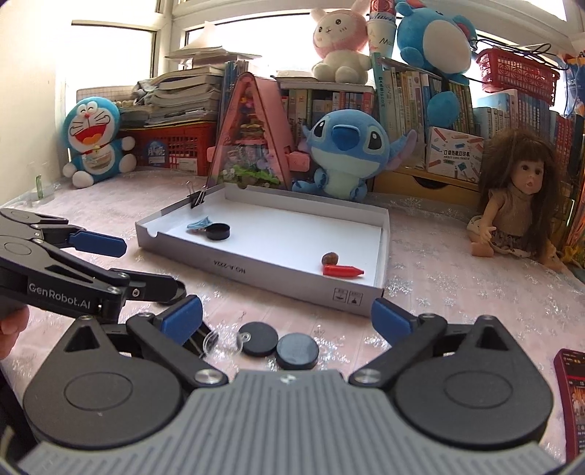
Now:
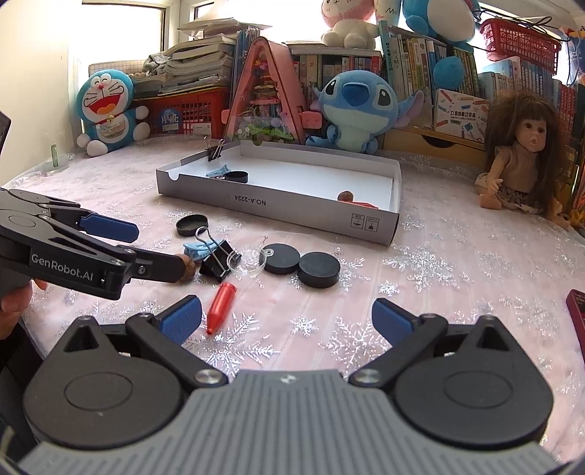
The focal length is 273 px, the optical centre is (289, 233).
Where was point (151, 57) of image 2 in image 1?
[139, 83]
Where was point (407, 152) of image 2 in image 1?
[397, 195]
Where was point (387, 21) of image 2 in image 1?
[380, 52]
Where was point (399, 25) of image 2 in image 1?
[393, 56]
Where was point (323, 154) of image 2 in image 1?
[310, 201]
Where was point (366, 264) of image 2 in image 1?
[346, 343]
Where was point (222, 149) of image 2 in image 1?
[205, 194]
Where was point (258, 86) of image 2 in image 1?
[244, 124]
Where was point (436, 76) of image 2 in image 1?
[430, 113]
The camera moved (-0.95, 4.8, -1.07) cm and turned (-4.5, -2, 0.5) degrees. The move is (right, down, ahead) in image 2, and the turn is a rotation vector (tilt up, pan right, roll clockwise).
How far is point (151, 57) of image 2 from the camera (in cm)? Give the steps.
Same point in image 1: (139, 83)
Lens distortion: too large to triangulate
Estimated depth ≈ 65.1 cm
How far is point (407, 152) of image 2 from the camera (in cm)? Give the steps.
Same point in image 1: (397, 195)
Lens distortion: too large to triangulate
Estimated depth ≈ 50.5 cm
